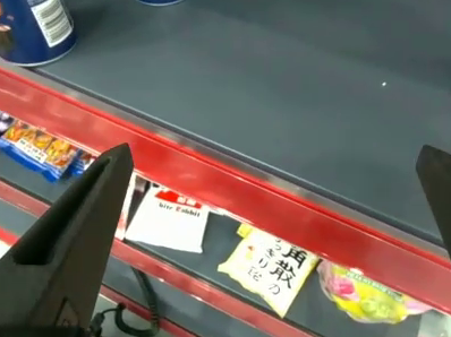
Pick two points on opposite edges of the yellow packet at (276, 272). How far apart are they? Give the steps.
True span ~ 12.1 cm
Opposite edges: (237, 248), (300, 287)
Span in pixels = sqrt((300 - 237)**2 + (287 - 248)**2) = 74 px
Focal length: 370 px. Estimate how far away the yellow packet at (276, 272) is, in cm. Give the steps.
Depth = focal length * true span / span in pixels = 370 * 12.1 / 74 = 60.5 cm
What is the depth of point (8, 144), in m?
0.718
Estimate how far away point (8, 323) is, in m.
0.064
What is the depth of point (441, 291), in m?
0.239
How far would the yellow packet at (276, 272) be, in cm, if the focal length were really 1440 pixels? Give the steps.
Depth = focal length * true span / span in pixels = 1440 * 12.1 / 74 = 235.5 cm
